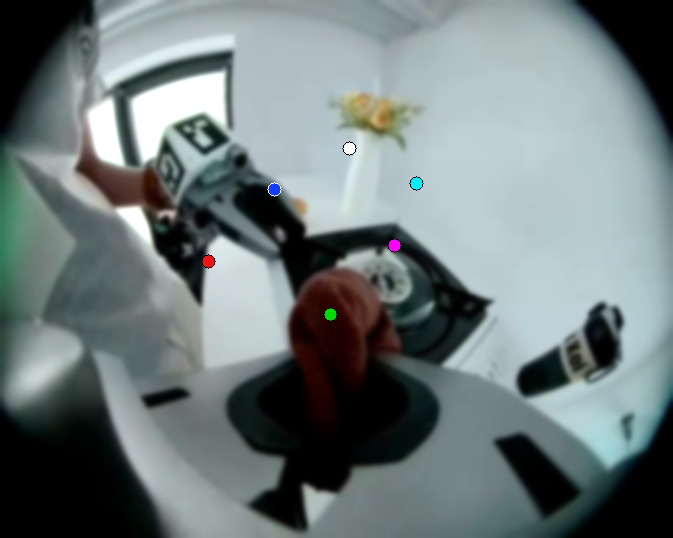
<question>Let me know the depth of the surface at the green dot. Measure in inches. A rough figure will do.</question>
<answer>approximately 2 inches</answer>
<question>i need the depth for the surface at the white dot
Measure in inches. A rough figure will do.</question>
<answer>approximately 43 inches</answer>
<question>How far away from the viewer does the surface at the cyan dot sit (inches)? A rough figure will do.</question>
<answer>approximately 33 inches</answer>
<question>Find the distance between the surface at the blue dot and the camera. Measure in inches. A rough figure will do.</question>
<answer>approximately 8 inches</answer>
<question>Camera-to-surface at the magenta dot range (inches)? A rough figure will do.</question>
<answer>approximately 9 inches</answer>
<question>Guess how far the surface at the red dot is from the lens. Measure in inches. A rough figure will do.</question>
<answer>approximately 11 inches</answer>
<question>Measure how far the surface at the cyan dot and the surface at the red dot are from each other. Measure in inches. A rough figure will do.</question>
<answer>approximately 43 inches</answer>
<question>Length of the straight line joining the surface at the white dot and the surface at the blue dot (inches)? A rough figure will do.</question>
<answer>approximately 49 inches</answer>
